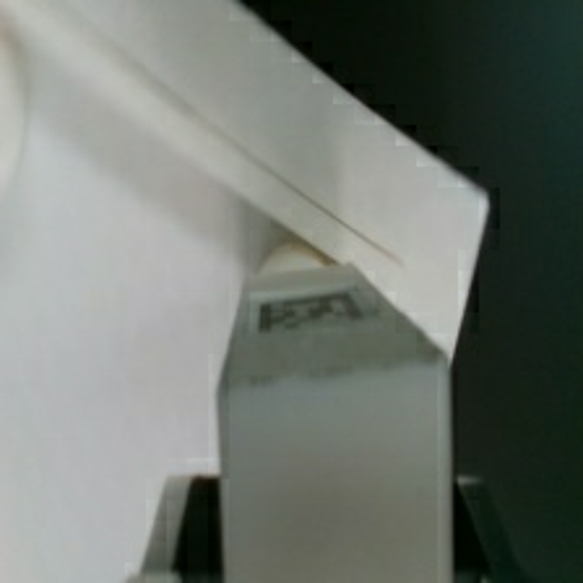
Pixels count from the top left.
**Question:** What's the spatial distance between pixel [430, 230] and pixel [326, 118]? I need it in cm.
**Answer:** Close to 3.7 cm.

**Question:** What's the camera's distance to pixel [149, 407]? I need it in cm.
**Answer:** I'd estimate 14.8 cm.

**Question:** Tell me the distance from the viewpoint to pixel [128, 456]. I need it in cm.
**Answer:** 14.9 cm or so.

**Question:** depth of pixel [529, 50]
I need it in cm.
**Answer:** It's about 15.2 cm away.

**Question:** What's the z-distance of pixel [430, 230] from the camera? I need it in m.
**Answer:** Around 0.125 m.

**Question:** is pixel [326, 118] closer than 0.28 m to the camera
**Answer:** Yes

